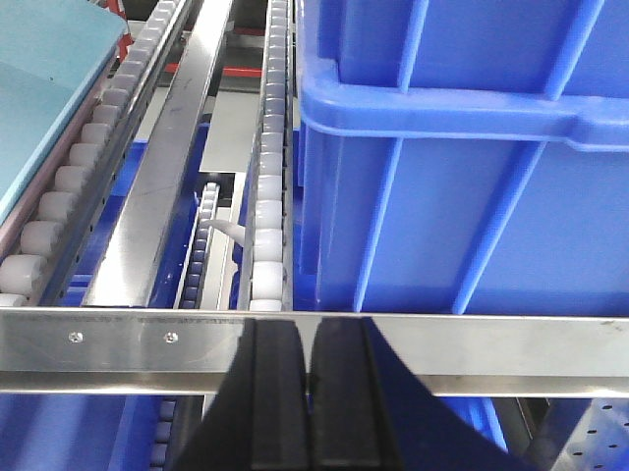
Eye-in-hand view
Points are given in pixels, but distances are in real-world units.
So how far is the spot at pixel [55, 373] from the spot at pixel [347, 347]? About 0.282 meters.
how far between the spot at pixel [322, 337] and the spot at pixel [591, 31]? Straight line: 0.174 meters.
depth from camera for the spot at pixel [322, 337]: 0.101 meters, roughly.
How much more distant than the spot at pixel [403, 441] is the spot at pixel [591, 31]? 0.124 meters, approximately.
